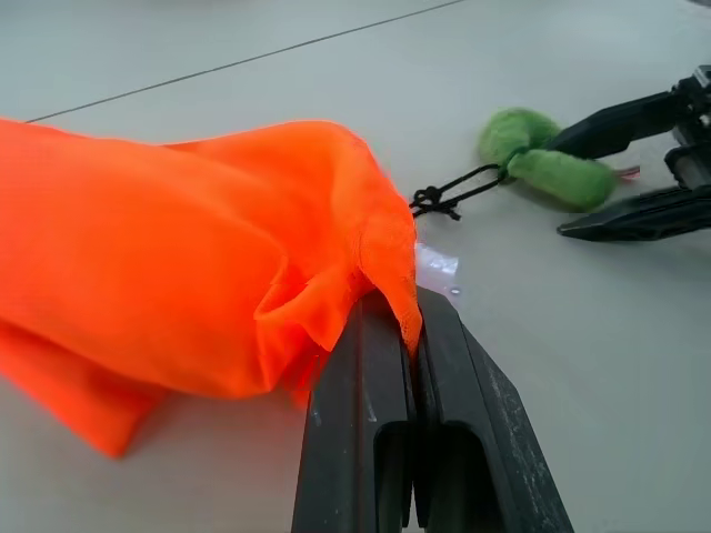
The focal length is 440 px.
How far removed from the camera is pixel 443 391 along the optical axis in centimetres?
6.4

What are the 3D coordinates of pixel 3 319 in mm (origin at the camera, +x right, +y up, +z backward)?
(-102, -15, -125)

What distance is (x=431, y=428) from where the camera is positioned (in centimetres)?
6.3

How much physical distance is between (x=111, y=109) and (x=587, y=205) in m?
0.242

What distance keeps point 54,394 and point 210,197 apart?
0.070m

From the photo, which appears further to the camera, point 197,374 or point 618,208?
point 618,208

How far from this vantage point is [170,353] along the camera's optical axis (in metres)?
0.119

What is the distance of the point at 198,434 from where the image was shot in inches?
4.81

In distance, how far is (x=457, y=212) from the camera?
207mm

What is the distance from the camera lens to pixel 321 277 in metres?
0.102

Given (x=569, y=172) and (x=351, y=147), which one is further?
(x=569, y=172)

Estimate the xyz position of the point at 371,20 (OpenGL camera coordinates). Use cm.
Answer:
(1.2, 19.2, -33.7)

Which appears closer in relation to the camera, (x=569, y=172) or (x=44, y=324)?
(x=44, y=324)

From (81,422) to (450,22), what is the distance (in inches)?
14.83

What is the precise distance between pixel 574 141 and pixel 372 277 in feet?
0.626

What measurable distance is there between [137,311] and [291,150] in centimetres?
6.5

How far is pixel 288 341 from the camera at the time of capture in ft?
0.355

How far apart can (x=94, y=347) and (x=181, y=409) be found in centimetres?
3.0

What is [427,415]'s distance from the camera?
6.3cm

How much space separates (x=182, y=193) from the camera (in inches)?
4.95

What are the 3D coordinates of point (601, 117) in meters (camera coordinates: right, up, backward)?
(0.125, 0.077, -0.220)
